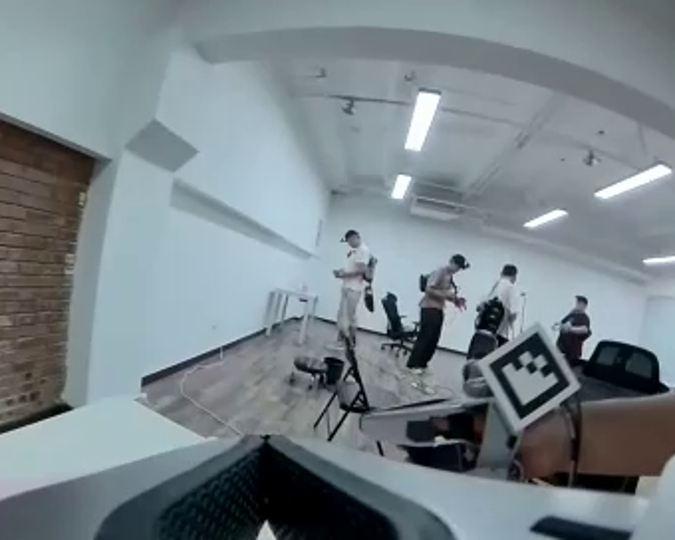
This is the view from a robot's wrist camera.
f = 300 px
The z-distance from the camera to point (320, 255) is 6.19 m.
The z-distance from the camera to point (132, 189) is 1.21 m.
The z-distance from the camera to point (135, 278) is 1.32 m.
The z-distance from the camera to point (265, 272) is 3.85 m.
